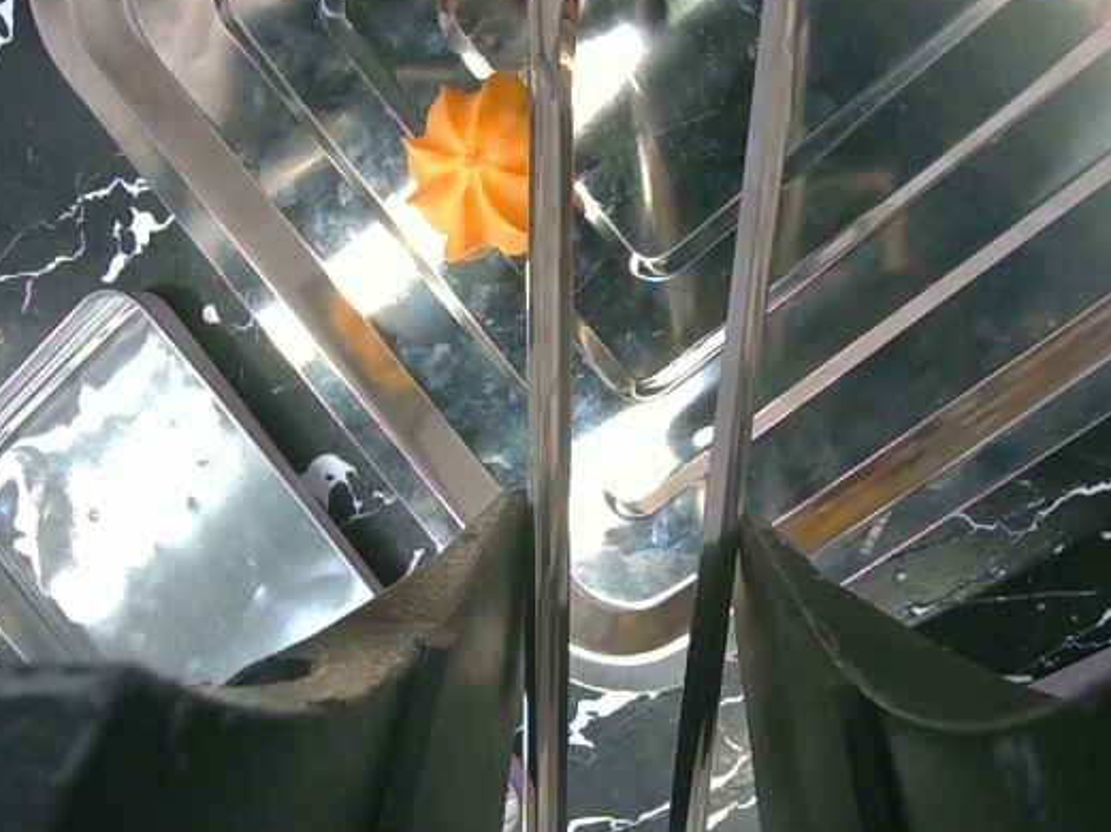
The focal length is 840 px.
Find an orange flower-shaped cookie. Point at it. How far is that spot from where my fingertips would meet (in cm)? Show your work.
Where the fingertips would meet: at (633, 530), depth ~ 14.9 cm
Orange flower-shaped cookie: at (468, 165), depth ~ 19.7 cm
Forward = object depth - fingertip depth = 19.7 - 14.9 = 4.8 cm
Right of the fingertips ~ -4.0 cm
Down from the fingertips ~ -8.0 cm
Total distance = sqrt(forward**2 + right**2 + down**2) = sqrt(4.8**2 + (-4.0)**2 + (-8.0)**2) = 10.2 cm
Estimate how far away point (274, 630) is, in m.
0.252
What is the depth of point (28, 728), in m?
0.032
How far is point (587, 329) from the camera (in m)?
0.214
